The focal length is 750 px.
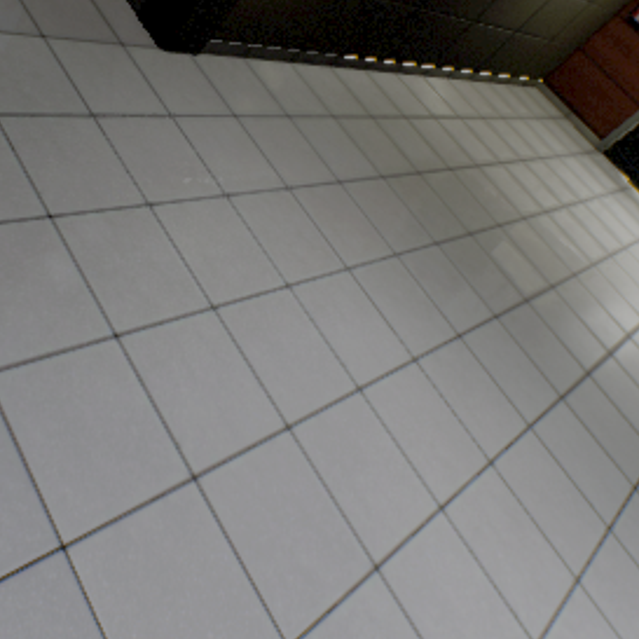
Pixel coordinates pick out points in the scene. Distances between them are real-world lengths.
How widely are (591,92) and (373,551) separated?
23.8 ft

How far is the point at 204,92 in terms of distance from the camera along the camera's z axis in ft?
12.4

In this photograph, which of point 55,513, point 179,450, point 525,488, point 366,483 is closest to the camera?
point 55,513

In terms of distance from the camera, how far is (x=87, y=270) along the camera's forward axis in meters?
2.52

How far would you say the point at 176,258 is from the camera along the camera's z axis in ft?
9.43

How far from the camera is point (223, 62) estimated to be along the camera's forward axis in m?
4.13

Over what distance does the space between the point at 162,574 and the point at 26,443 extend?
0.50 metres

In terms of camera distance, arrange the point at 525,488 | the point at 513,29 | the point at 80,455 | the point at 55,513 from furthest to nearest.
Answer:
the point at 513,29 > the point at 525,488 > the point at 80,455 > the point at 55,513

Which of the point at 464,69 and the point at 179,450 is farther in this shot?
the point at 464,69

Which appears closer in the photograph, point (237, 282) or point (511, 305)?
point (237, 282)

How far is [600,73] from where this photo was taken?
8.50 metres

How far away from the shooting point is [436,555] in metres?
2.96

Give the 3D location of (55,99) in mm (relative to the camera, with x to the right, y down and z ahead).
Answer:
(-1107, -912, 2900)

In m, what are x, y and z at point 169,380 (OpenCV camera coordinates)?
(-0.51, 0.19, 2.52)

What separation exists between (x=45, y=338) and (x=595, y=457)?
9.69ft

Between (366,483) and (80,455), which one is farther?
(366,483)

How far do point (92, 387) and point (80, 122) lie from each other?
1.24 metres

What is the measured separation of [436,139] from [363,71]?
73 cm

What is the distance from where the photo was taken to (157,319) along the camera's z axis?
263 centimetres

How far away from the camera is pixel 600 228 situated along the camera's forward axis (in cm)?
683

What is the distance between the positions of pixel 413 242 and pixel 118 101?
1878 mm

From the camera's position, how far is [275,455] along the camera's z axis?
8.76 feet

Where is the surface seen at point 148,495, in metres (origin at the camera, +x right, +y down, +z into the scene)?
(-0.50, 0.48, 2.23)
